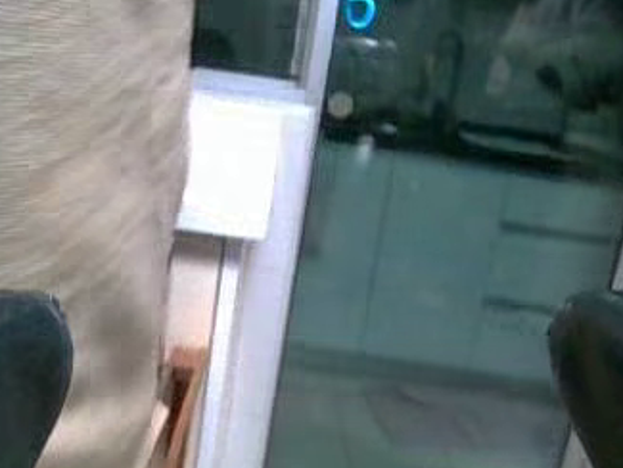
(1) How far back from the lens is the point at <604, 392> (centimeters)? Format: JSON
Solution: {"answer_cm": 9.1}
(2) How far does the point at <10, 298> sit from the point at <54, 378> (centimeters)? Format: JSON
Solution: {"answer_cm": 1.2}
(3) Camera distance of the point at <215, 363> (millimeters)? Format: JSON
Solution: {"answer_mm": 847}
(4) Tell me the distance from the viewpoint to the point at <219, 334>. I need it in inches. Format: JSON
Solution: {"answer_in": 33.0}
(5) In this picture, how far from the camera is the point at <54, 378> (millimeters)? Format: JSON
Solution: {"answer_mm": 95}
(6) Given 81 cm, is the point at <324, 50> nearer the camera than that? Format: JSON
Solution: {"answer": false}
